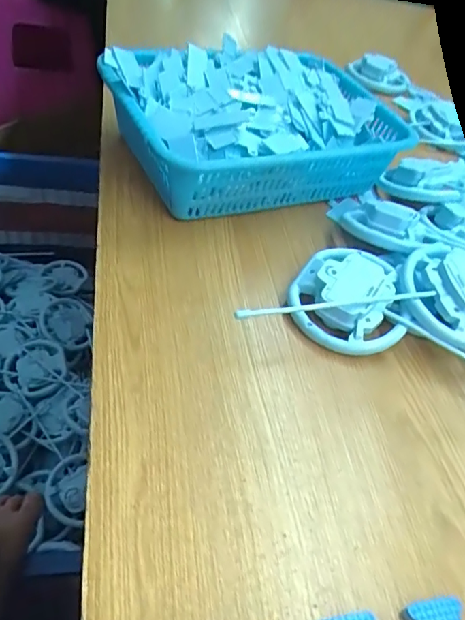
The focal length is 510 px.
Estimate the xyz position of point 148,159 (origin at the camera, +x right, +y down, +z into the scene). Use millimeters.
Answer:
(-88, -157, 538)

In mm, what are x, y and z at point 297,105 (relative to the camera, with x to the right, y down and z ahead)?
(74, -230, 579)

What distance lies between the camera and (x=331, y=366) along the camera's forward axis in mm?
421

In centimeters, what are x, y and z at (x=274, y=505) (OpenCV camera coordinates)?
(2.6, 12.2, 32.0)

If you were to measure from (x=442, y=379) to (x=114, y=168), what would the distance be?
39.5cm

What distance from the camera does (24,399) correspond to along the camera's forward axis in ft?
2.68

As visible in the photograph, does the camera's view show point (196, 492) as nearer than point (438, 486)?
Yes

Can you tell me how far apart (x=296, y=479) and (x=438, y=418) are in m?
0.14

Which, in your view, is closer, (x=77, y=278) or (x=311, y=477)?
(x=311, y=477)

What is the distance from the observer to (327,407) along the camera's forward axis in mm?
383

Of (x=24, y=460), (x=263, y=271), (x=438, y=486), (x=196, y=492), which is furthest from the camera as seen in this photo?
(x=24, y=460)

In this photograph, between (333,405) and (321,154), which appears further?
(321,154)

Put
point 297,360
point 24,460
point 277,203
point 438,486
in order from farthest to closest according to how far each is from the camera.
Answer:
1. point 24,460
2. point 277,203
3. point 297,360
4. point 438,486

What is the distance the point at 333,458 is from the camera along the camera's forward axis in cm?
35.2

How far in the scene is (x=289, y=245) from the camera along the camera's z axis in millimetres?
511

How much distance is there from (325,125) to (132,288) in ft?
1.01

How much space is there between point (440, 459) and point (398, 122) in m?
0.39

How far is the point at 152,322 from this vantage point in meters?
0.40

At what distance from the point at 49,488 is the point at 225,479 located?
521 millimetres

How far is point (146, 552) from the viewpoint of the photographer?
284 mm

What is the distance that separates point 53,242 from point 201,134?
84.3cm

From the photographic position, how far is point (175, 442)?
0.34m

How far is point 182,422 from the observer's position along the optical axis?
0.35 m
